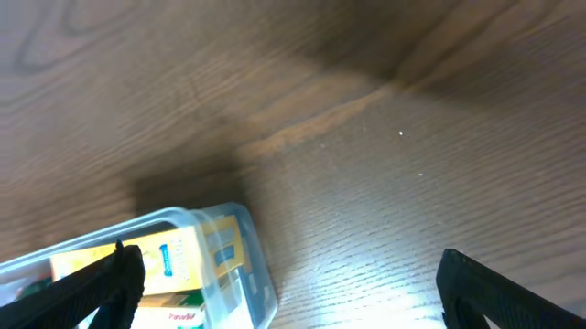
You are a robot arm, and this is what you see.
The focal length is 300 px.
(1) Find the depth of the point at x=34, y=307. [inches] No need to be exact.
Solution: 2
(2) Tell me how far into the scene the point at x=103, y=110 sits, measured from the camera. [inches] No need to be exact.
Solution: 13
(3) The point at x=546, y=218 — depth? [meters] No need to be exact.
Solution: 0.20
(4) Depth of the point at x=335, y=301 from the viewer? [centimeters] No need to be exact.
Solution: 25
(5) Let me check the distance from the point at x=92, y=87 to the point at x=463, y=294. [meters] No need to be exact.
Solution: 0.38
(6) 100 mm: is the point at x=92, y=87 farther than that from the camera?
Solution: yes
